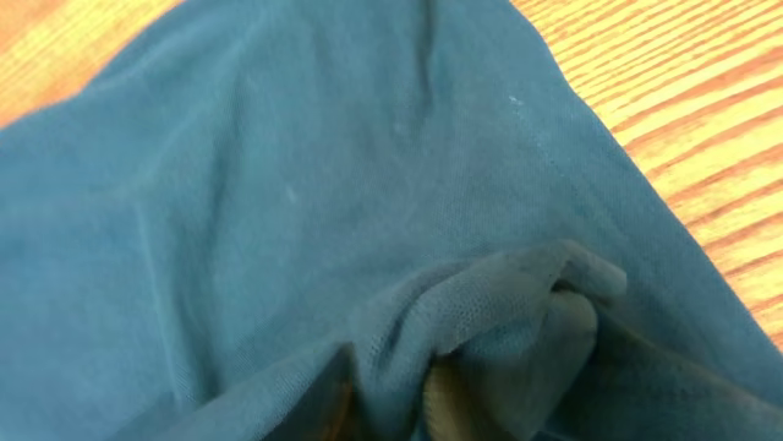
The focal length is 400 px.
gripper to the blue fabric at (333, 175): go left or go right? left
By how much should the gripper move forward to bring its tips level with the blue fabric in cm? A rough figure will do. 9
